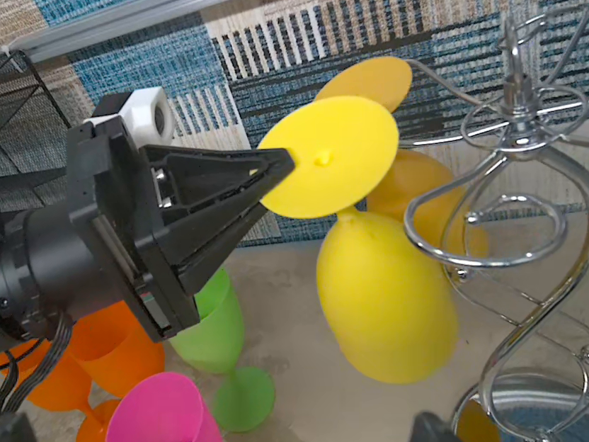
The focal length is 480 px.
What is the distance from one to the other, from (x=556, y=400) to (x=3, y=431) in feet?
1.635

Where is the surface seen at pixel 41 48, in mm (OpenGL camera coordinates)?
(-330, 209, -560)

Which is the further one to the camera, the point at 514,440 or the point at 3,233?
the point at 514,440

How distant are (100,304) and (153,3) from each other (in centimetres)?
38.4

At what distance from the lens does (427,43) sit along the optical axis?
56.7 centimetres

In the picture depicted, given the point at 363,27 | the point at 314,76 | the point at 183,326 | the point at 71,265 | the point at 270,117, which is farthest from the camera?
the point at 270,117

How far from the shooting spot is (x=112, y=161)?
0.205m

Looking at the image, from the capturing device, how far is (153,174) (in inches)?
9.04

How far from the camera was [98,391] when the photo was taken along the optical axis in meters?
0.633

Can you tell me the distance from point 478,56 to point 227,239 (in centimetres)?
44.9

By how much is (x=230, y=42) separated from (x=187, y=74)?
0.252 feet

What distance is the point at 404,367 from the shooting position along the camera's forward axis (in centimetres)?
33.1

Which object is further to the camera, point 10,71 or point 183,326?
point 10,71

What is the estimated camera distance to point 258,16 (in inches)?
21.98

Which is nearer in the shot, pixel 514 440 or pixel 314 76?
pixel 514 440

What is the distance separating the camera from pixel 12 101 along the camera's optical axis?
0.563 meters

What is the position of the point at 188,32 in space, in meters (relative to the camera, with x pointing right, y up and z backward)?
(-0.137, 0.225, -0.577)

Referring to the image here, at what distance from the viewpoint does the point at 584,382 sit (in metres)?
0.487

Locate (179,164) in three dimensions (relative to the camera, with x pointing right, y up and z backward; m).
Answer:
(-0.063, 0.029, -0.247)

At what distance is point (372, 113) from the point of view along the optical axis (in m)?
0.246

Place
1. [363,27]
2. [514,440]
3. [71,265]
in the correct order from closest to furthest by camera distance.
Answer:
[71,265], [514,440], [363,27]

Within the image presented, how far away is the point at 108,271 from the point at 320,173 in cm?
11.2

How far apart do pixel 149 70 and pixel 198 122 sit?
0.097 m
